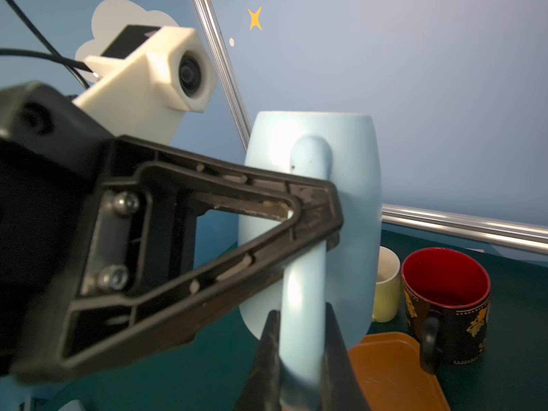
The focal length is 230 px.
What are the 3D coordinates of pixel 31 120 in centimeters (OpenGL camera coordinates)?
(-6.3, 2.1, -6.2)

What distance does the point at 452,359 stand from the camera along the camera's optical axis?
0.33 meters

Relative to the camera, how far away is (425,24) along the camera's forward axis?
34.3 centimetres

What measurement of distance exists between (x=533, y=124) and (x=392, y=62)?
0.769 feet

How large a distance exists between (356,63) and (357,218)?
468mm

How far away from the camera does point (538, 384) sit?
0.28 metres

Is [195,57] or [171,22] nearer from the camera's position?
[195,57]

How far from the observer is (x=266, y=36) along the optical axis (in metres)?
0.55

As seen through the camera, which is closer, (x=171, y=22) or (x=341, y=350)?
(x=341, y=350)

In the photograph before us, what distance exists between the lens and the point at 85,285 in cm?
6.5

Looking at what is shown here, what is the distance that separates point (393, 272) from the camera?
384mm

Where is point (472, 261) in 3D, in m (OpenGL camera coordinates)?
(0.281, -0.074, -0.319)

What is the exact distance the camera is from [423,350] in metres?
0.28

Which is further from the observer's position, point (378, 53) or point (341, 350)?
point (378, 53)

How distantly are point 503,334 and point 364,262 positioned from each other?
414 millimetres

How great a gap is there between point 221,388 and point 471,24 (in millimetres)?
668

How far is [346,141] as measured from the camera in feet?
0.29

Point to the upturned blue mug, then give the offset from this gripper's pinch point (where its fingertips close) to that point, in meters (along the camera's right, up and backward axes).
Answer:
(353, 199), offset (0.027, 0.046, 0.008)
